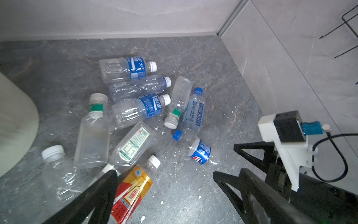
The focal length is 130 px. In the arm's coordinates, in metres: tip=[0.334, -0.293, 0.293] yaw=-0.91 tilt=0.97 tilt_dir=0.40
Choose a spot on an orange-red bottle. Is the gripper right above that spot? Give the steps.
Orange-red bottle: pixel (133, 189)
Where the gripper would land: (143, 174)
Offset right in the picture ≈ -0.016 m
Offset up in the picture ≈ -0.028 m
Picture right, in the arm's axes = (cos(yaw), sin(yaw)) = (cos(-0.91), sin(-0.91)) = (0.614, -0.790)
Picture up, in the arm's axes = (-sin(yaw), cos(yaw)) = (0.790, 0.614)
Move = offset right * picture right + offset up * picture up = -0.016 * (0.614, -0.790) + (-0.028) * (0.790, 0.614) = (-0.032, -0.005) m
Goal = tip + move = (0.334, -0.293) + (-0.032, -0.005) = (0.302, -0.298) m
Distance to move = sqrt((-0.032)^2 + (-0.005)^2) = 0.032 m
Lined up (within 0.02 m)? 0.032 >= 0.02, so no
